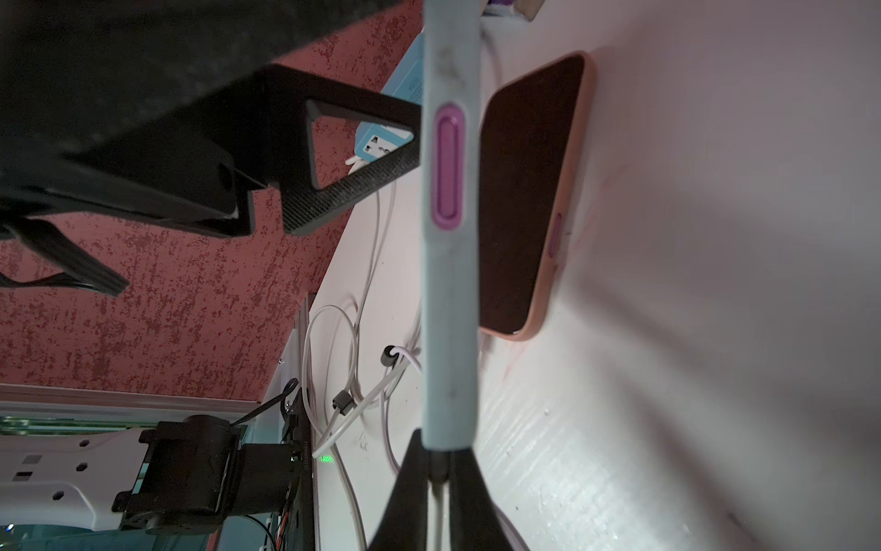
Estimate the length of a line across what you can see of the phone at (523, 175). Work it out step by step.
Actual size ≈ 14.9 cm
Edge pixels: (491, 333), (546, 65)
Apparent size = √((546 − 491)² + (333 − 65)²) = 274 px
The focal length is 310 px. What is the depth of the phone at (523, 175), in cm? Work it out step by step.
Depth = focal length × actual size ÷ apparent size = 310 × 14.9 ÷ 274 = 16.9 cm
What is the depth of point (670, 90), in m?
0.130
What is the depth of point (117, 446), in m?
0.270
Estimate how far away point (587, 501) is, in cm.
11.6
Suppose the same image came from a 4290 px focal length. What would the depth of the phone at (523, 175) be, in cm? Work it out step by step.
Depth = focal length × actual size ÷ apparent size = 4290 × 14.9 ÷ 274 = 233.3 cm
